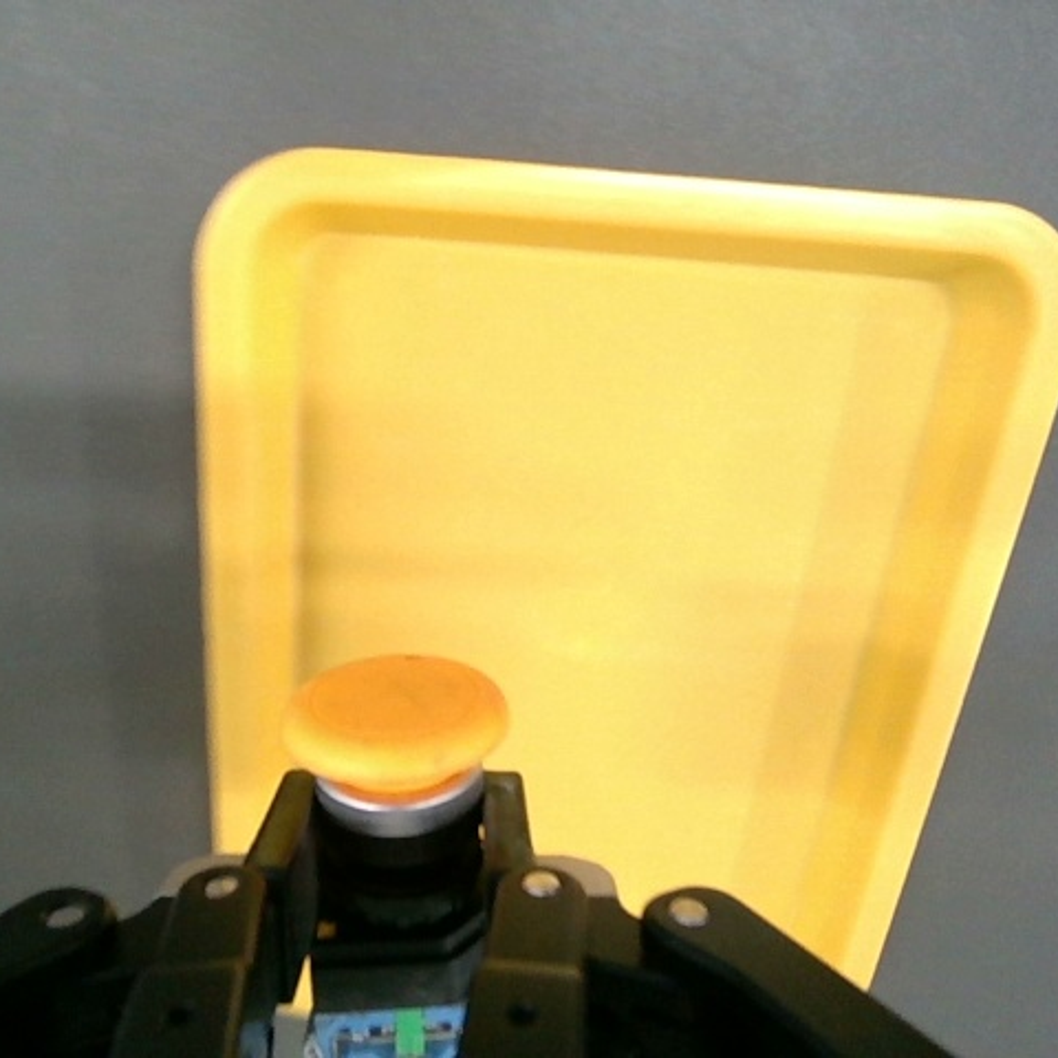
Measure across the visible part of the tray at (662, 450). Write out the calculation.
Actual span ≈ 26.6 cm
Edges: (202, 438), (991, 606)
Span in pixels = √((991 − 202)² + (606 − 438)²) = 807 px
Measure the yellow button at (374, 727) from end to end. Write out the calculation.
Actual span ≈ 3.7 cm
Edges: (285, 727), (505, 727)
Span in pixels = 505 − 285 = 220 px
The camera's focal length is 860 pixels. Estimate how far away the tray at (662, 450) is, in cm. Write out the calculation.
Distance from the camera = focal length × actual span / span in pixels = 860 × 26.6 / 807 = 28.3 cm
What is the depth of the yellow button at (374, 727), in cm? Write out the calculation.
Distance from the camera = focal length × actual span / span in pixels = 860 × 3.7 / 220 = 14.5 cm
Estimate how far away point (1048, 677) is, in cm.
32.6
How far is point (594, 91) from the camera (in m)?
0.26
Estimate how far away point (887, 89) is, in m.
0.26
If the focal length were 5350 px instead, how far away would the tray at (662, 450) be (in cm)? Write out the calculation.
Distance from the camera = focal length × actual span / span in pixels = 5350 × 26.6 / 807 = 176.3 cm
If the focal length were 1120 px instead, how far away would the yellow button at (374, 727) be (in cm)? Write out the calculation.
Distance from the camera = focal length × actual span / span in pixels = 1120 × 3.7 / 220 = 18.8 cm
